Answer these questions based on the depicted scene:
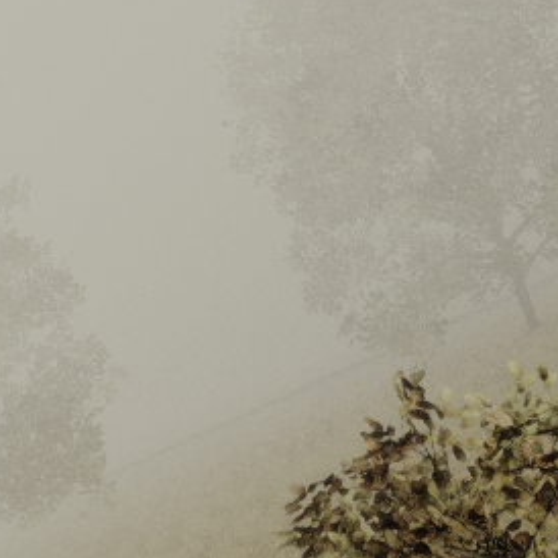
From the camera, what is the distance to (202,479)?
22611 millimetres

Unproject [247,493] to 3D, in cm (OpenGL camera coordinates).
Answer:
(-97, -614, -1797)

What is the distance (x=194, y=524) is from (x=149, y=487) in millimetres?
11542

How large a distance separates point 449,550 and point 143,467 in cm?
3389

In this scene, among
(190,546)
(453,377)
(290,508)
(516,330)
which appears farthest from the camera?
(516,330)

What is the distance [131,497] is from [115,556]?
10.6m

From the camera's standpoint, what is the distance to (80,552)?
18768 mm

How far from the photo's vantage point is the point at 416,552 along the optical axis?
3929 millimetres

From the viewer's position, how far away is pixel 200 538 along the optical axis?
1415 cm

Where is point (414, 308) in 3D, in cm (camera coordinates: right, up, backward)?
(500, -134, -2655)

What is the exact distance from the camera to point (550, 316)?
2796 centimetres

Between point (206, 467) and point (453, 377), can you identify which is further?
point (206, 467)

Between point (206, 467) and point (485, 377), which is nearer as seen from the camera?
point (485, 377)

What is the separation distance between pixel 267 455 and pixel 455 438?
18.9 metres

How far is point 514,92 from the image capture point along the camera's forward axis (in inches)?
1008

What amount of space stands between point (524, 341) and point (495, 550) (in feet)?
67.8

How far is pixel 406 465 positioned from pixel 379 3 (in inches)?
851

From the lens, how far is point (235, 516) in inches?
606

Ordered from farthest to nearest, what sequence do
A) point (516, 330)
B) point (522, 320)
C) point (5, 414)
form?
point (522, 320) → point (516, 330) → point (5, 414)

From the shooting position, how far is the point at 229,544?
1328cm
